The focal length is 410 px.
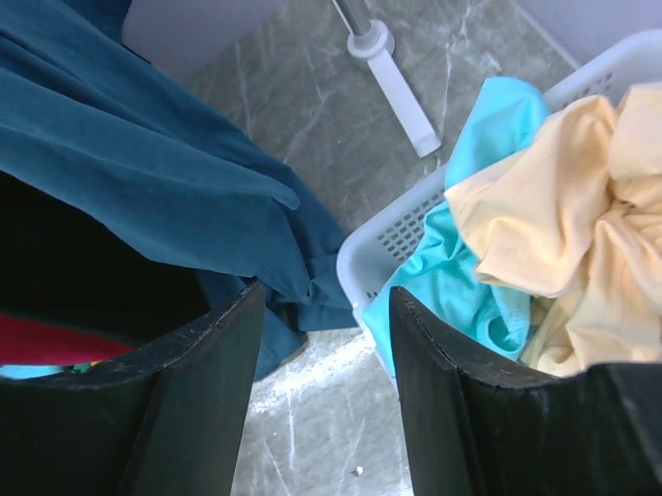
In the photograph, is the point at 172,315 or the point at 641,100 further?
the point at 172,315

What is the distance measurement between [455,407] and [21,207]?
0.349 m

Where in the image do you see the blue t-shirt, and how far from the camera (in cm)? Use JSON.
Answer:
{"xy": [136, 155], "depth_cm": 21.6}

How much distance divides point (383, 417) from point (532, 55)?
0.445 m

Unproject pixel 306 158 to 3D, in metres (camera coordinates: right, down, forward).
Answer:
(-0.044, -0.118, 0.549)

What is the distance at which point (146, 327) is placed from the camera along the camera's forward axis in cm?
36.8

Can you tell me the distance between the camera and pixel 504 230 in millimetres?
291

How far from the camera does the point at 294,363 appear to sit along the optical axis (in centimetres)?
48.9

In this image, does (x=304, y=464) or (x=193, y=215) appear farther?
(x=304, y=464)

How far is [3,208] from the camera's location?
28.7 cm

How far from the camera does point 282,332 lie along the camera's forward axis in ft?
1.538

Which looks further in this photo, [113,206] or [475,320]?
[475,320]

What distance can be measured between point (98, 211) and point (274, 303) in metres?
0.251

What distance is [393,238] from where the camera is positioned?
0.389 m

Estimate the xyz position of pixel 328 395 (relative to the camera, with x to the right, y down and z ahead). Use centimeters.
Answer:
(-1.2, 17.1, 46.5)

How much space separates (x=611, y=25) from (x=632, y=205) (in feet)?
0.749

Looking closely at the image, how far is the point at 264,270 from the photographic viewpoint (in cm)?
45.6

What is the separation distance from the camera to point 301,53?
0.595 metres
